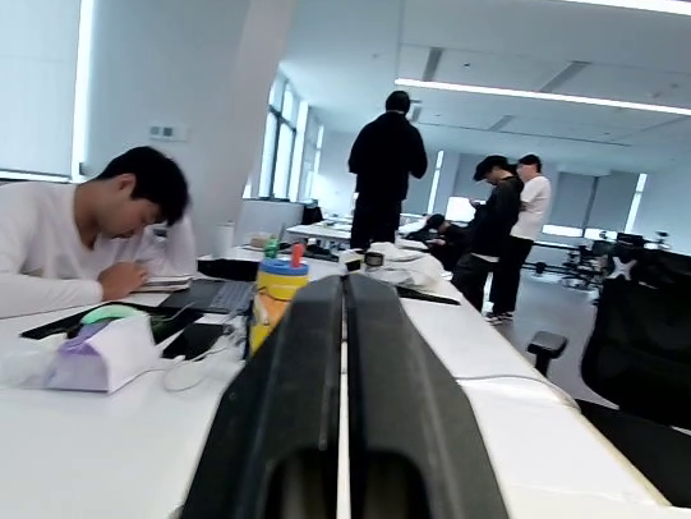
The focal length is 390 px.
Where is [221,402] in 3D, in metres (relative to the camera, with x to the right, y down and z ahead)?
(-0.020, 0.024, 0.063)

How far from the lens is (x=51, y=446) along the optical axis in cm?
42.6

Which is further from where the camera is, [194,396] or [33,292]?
[33,292]

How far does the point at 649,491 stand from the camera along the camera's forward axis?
0.494 metres

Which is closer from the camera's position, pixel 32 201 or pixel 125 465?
pixel 125 465

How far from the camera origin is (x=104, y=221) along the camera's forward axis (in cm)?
107.4

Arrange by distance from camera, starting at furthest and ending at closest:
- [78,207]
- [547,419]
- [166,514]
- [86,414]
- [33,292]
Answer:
[78,207], [33,292], [547,419], [86,414], [166,514]

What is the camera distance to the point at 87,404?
523 mm

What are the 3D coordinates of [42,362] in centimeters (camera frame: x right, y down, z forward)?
(-44.4, 15.1, 55.3)

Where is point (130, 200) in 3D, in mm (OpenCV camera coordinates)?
(-595, -164, 1067)

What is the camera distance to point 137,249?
1258 mm

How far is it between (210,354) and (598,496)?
2.090 ft

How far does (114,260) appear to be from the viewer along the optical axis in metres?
1.190

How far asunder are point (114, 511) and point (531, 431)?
1.885 ft

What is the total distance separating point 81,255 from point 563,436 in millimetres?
1213

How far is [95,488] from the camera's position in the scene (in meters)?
0.375

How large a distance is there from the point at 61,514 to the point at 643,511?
62.3cm

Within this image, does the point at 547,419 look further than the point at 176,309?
No

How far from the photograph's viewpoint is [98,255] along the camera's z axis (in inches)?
44.75

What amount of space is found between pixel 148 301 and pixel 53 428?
580mm

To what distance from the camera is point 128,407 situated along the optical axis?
530mm

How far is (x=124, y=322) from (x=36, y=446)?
230 mm

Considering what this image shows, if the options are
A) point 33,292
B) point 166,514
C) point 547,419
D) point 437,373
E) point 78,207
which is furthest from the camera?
point 78,207
